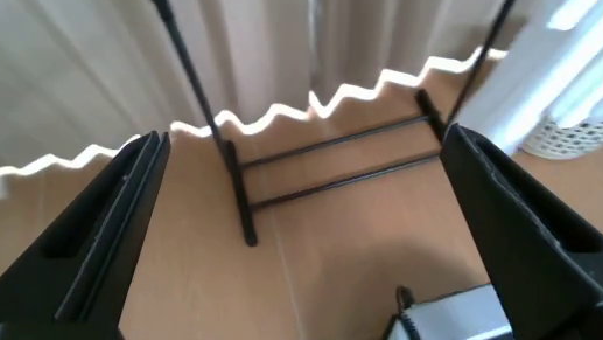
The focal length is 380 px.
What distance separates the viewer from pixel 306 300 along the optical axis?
1174mm

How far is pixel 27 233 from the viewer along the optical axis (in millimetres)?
1309

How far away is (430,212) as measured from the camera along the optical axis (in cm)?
128.4

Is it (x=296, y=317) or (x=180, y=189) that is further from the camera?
(x=180, y=189)

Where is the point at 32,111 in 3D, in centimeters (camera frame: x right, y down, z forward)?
(-84.1, -18.2, 112.7)

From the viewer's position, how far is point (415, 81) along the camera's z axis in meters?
1.518

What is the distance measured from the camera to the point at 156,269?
1.233 meters

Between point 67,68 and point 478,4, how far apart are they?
129.6cm

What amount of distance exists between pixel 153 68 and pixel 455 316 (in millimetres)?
1053

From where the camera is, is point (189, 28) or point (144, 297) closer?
point (189, 28)

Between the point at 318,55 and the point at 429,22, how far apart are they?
381mm

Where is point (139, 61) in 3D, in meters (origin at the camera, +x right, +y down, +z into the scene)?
(-0.481, -0.322, 1.091)

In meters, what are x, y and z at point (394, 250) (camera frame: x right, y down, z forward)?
(0.292, 0.253, 1.233)

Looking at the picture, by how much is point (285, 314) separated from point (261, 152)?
57.0 centimetres

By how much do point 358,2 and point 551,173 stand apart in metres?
0.861

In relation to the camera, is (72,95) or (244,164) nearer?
(72,95)

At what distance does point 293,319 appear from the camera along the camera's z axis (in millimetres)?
1151

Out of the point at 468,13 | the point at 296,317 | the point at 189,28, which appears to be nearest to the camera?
the point at 189,28

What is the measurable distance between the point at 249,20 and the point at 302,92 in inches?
14.83

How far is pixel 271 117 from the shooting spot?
1476 mm

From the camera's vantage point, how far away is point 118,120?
1.259 metres

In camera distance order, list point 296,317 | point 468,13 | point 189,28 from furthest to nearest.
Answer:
1. point 468,13
2. point 296,317
3. point 189,28

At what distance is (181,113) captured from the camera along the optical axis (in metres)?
1.350
